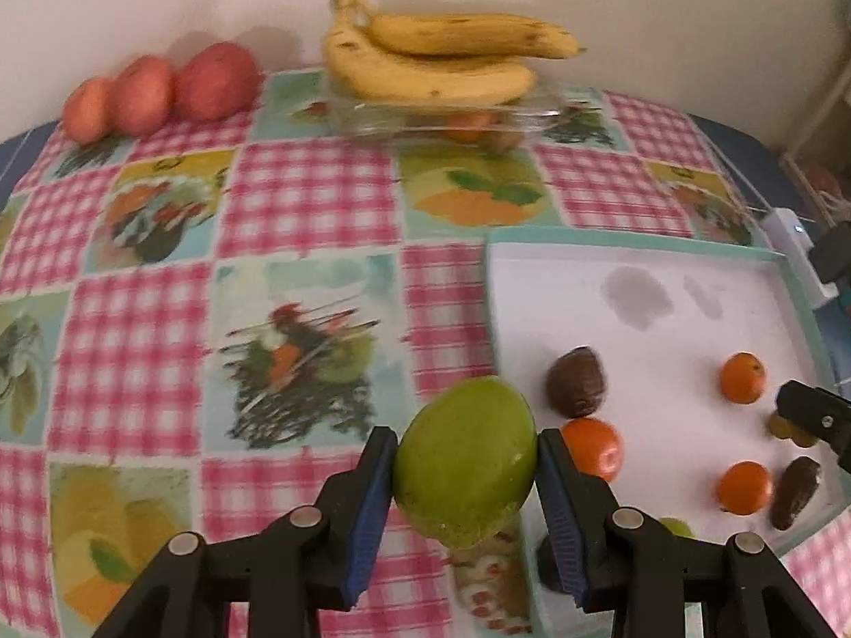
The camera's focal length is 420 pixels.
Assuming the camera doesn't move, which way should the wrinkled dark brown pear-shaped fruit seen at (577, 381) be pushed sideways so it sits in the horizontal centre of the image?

Left

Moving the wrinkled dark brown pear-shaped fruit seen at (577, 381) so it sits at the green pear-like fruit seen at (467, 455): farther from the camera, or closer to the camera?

Closer

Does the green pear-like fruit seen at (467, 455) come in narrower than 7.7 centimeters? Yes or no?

Yes

